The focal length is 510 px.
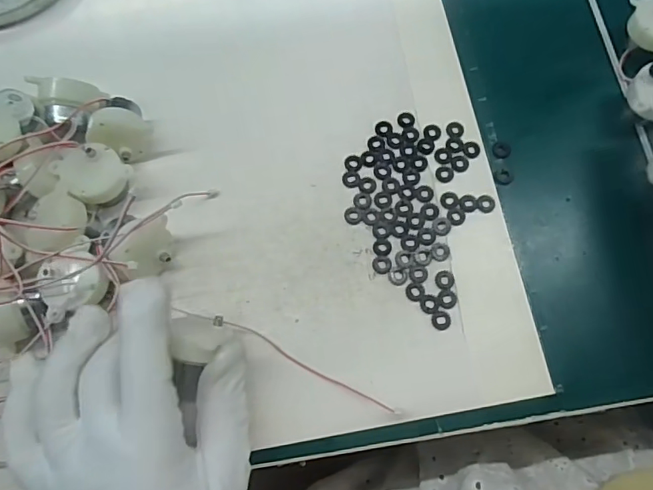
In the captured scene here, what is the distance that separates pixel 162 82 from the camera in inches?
13.07

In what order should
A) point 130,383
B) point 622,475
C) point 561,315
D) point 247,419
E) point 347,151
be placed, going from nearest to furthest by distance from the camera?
point 130,383 → point 247,419 → point 561,315 → point 347,151 → point 622,475

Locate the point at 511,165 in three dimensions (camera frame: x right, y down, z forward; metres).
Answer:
(0.110, -0.048, 0.303)

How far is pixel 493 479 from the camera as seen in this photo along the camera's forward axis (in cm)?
32.9

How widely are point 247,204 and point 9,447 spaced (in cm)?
16.5

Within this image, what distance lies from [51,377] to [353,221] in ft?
0.56

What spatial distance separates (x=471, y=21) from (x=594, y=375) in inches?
9.08

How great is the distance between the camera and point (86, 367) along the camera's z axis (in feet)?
0.78

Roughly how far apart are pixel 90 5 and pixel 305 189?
19.7cm

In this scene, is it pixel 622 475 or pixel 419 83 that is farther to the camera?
pixel 622 475

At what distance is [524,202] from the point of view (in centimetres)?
29.7

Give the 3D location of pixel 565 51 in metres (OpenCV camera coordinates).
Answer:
(0.154, -0.125, 0.327)

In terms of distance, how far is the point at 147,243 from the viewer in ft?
0.89

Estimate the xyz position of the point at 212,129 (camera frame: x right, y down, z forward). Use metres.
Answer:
(-0.071, -0.073, 0.322)

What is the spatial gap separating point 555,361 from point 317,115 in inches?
7.79

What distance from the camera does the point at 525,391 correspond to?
267 millimetres

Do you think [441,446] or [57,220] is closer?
[57,220]

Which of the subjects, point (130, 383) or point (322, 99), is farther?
point (322, 99)

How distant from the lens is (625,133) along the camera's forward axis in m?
0.31

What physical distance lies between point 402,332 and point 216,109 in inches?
7.11

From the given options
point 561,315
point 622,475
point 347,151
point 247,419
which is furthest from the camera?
point 622,475

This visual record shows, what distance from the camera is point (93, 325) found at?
25.5 cm

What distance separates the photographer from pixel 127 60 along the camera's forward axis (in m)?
0.33
